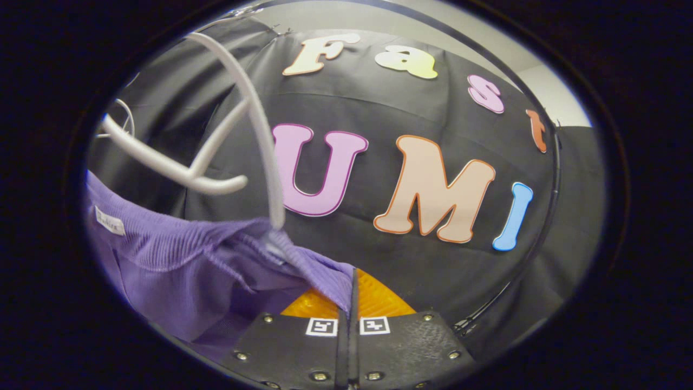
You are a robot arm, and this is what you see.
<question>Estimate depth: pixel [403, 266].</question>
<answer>46.4 cm</answer>
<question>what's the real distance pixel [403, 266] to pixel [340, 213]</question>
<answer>26.2 cm</answer>
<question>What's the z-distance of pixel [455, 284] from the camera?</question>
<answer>46.1 cm</answer>
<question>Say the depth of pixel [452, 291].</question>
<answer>46.3 cm</answer>
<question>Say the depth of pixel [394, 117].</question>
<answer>41.7 cm</answer>
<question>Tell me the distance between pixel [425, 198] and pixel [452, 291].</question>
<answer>42.8 cm</answer>
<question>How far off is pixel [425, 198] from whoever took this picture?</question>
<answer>42.2 cm</answer>
